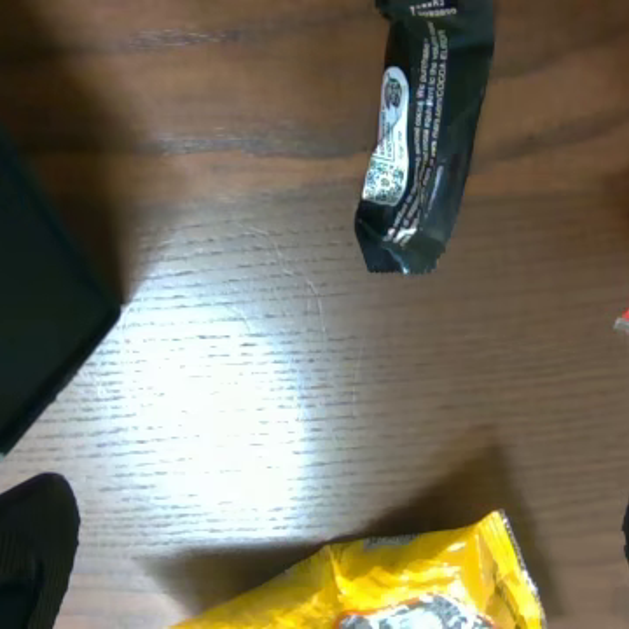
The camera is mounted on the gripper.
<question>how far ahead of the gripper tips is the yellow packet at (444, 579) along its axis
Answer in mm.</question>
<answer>Approximately 75 mm</answer>
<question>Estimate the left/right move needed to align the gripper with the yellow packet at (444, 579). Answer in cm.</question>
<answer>Right 3.5 cm</answer>
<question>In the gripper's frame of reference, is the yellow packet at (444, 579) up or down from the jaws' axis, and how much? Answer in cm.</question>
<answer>Down 10.3 cm</answer>
